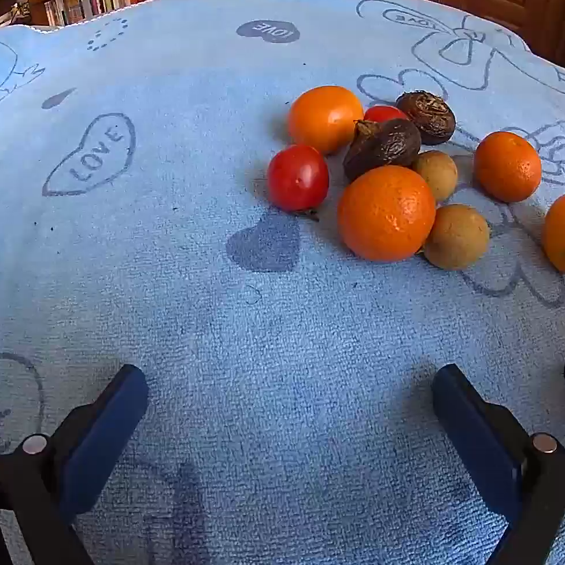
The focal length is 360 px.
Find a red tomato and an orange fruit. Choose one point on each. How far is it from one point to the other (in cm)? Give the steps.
Red tomato: pixel (298, 174), depth ≈ 14.0 cm
Orange fruit: pixel (385, 215), depth ≈ 11.8 cm
Offset in the image plane ≈ 3.5 cm
Depth offset = 14.0 − 11.8 = 2.2 cm
Distance = √(offset in the image plane² + depth offset²) = √(3.5² + 2.2²) = 4.1 cm
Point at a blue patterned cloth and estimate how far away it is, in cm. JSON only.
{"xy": [289, 474], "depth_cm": 9.4}
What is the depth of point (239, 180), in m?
0.170
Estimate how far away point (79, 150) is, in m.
0.189
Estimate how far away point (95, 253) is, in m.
0.143
